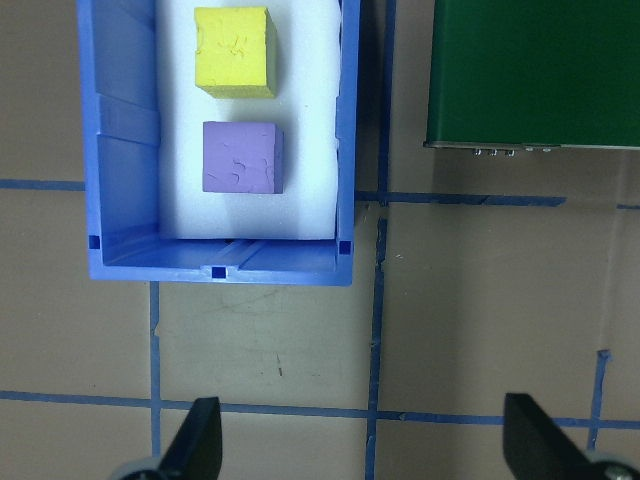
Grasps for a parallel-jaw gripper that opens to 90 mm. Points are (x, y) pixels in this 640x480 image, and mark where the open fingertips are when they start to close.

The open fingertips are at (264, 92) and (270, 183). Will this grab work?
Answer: No

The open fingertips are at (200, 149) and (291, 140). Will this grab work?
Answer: Yes

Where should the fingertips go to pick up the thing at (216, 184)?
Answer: [[199, 158], [290, 160]]

